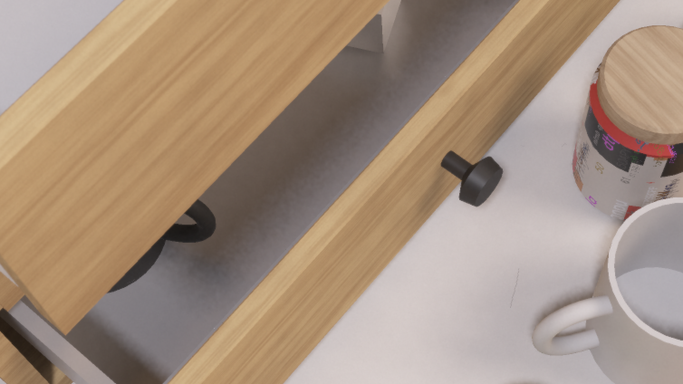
Is pixel (x=291, y=8) more distant from the camera than 600 millimetres? Return a boolean.
Answer:
False
Could you estimate how far the jar near (x=649, y=119) is from the camera?
Answer:
Approx. 586 millimetres.
How far is pixel (x=384, y=278) from where the picture was taken?
Answer:
Approx. 670 millimetres.
What is the distance between the mug near (x=666, y=292) and the jar near (x=649, y=119), measured point to point?
Answer:
Approx. 116 millimetres.
Can you estimate how far pixel (x=261, y=379) is from pixel (x=384, y=278)?
Answer:
Approx. 109 millimetres.
Estimate how far from the lens the mug near (x=666, y=292) is.
Answer:
Approx. 652 millimetres.
what is distance of pixel (x=672, y=75) to the camera
Answer:
Approx. 596 millimetres.
